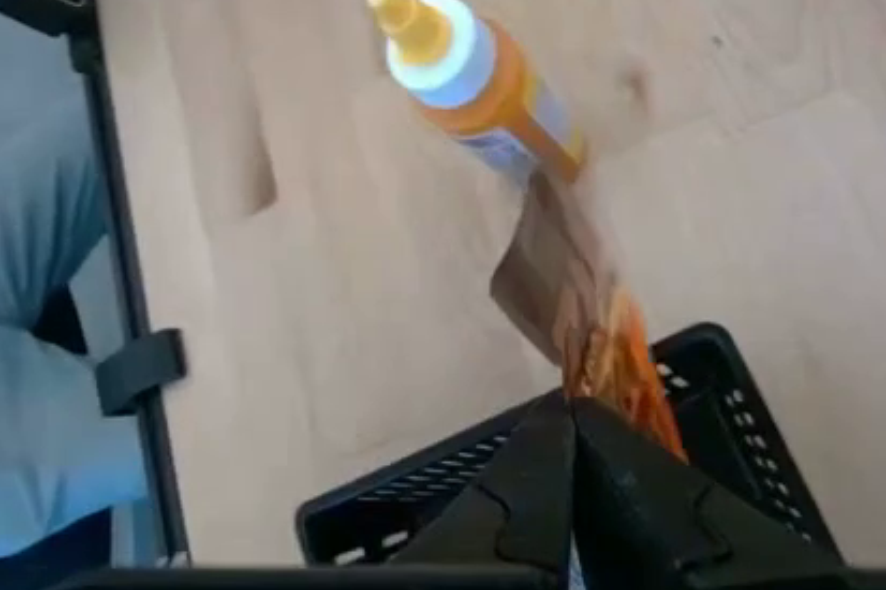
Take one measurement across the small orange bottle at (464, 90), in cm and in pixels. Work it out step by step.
Physical size ≈ 3.2 cm
Endpoints: (433, 121), (514, 41)
Size in the image = √((514 - 433)² + (121 - 41)²) = 114 px
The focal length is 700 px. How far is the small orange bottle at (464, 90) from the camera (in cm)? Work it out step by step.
Distance from the camera = focal length × physical size / size in the image = 700 × 3.2 / 114 = 19.6 cm
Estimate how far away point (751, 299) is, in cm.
23.6
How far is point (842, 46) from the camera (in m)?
0.23
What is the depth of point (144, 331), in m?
0.35
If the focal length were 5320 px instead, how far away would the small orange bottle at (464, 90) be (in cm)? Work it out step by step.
Distance from the camera = focal length × physical size / size in the image = 5320 × 3.2 / 114 = 149.3 cm
